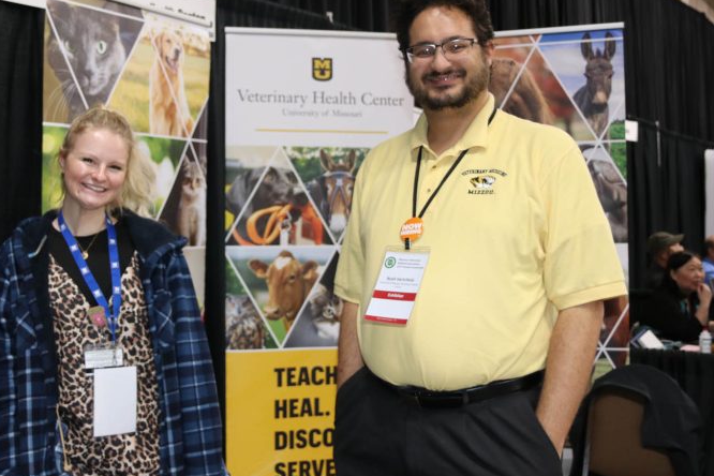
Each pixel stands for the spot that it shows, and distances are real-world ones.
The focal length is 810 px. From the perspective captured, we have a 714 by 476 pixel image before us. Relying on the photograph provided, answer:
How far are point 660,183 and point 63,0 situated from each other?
717cm

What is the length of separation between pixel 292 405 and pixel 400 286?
1720 millimetres

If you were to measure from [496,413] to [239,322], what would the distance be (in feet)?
5.78

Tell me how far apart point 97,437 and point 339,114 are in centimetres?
188

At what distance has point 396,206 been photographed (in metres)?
1.76

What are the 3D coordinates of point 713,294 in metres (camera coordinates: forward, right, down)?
(5.65, 2.35, 0.37)

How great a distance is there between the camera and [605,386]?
305 cm

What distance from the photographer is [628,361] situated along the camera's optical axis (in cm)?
399

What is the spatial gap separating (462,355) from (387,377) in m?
0.17

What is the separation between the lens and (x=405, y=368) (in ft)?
5.30

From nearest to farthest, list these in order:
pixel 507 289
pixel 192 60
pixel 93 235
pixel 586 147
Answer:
pixel 507 289
pixel 93 235
pixel 192 60
pixel 586 147

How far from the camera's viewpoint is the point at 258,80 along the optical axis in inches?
126

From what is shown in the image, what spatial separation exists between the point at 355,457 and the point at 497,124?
29.4 inches

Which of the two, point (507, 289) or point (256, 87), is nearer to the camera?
point (507, 289)

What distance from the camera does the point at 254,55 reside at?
3.19 meters

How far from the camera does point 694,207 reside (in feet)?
32.2

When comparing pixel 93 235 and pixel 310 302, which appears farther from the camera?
pixel 310 302

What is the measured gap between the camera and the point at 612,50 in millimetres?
3951

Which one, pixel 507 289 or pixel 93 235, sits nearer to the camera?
pixel 507 289

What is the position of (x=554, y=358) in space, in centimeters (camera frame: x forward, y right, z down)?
(158, 37, 23)

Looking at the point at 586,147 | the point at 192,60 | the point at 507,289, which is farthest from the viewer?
the point at 586,147

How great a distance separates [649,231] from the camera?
8280mm

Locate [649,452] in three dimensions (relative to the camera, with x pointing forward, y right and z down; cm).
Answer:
(300, 102, 75)
